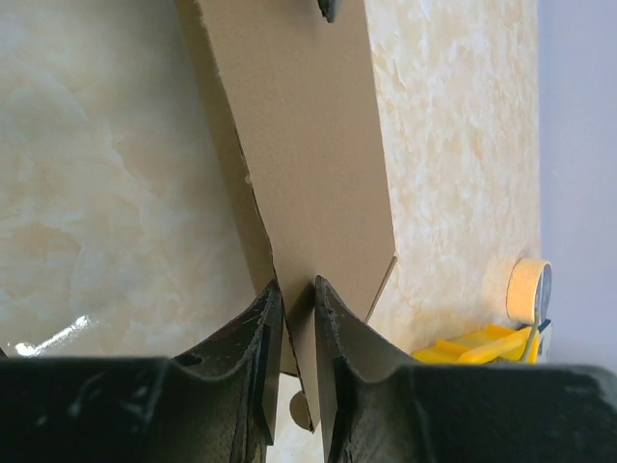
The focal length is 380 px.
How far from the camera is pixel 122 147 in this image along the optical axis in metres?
0.167

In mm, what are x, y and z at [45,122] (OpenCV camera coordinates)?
(-103, -44, 146)

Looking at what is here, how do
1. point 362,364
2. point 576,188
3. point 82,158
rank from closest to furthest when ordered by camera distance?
point 362,364, point 82,158, point 576,188

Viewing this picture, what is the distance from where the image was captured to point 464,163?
419 mm

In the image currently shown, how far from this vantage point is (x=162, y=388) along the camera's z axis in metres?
0.032

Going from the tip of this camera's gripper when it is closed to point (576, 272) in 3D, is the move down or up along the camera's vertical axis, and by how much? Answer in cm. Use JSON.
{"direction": "down", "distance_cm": 4.9}

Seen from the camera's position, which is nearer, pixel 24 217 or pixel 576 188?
pixel 24 217

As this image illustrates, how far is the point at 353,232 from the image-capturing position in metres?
0.204

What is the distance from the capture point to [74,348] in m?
0.162

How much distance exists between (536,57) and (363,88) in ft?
1.619

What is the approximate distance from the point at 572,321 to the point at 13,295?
0.875 metres

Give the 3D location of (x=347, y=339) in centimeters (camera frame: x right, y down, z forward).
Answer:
(0.9, 2.4, 8.8)

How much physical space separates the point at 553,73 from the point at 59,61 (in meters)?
0.661

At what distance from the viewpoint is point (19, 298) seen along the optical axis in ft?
0.480

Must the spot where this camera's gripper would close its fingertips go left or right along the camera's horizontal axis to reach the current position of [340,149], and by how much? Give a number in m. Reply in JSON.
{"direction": "right", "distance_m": 0.020}

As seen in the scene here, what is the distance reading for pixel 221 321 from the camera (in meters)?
0.214

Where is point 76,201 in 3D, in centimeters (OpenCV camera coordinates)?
(-9.7, -1.4, 15.6)

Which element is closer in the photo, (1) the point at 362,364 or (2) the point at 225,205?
(1) the point at 362,364

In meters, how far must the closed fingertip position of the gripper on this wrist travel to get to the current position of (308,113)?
0.071

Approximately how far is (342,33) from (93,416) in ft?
0.670

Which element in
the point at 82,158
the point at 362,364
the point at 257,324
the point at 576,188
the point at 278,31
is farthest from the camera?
the point at 576,188

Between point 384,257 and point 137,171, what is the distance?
0.522ft

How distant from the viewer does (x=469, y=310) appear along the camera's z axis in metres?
0.477

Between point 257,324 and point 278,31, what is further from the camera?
point 278,31

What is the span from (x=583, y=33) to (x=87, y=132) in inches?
25.78

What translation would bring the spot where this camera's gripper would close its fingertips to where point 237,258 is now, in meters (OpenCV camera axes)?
(-0.037, -0.006, 0.068)

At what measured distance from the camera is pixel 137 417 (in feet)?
0.100
